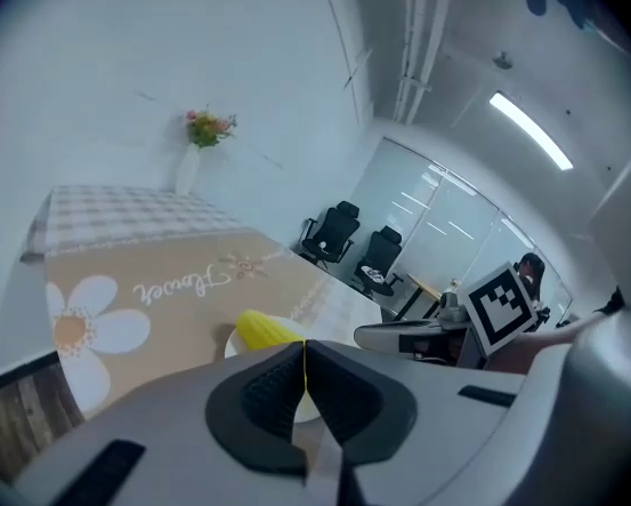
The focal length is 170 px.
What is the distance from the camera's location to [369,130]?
2.375 meters

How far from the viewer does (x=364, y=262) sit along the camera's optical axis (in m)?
2.456

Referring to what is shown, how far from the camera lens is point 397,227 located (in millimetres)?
2480

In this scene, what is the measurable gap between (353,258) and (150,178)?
2.577 meters

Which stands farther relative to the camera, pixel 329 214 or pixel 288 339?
pixel 329 214

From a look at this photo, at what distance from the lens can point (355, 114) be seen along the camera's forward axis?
1.721 metres

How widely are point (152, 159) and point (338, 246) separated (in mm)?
2231

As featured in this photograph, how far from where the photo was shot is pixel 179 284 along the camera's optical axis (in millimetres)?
220

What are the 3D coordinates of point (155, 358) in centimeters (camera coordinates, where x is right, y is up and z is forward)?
(-16.1, -10.7, 11.6)

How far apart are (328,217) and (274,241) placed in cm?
196.6

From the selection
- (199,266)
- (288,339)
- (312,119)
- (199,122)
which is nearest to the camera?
(288,339)

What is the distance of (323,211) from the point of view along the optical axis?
8.320 feet

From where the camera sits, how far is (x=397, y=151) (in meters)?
2.333

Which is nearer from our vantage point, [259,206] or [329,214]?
[259,206]

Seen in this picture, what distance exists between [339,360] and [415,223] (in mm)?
2803

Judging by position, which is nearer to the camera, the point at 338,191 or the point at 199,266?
the point at 199,266

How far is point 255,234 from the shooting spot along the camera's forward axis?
0.584 m

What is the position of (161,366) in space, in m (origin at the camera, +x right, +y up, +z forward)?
(-0.152, -0.113, 0.114)

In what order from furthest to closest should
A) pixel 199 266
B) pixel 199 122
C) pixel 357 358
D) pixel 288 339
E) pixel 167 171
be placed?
pixel 167 171
pixel 199 122
pixel 199 266
pixel 288 339
pixel 357 358

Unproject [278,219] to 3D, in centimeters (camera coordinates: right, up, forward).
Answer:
(-33.7, 31.1, 156.9)

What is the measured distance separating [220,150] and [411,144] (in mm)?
2756

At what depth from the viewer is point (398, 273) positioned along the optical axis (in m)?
2.540

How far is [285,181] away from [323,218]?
131.2cm
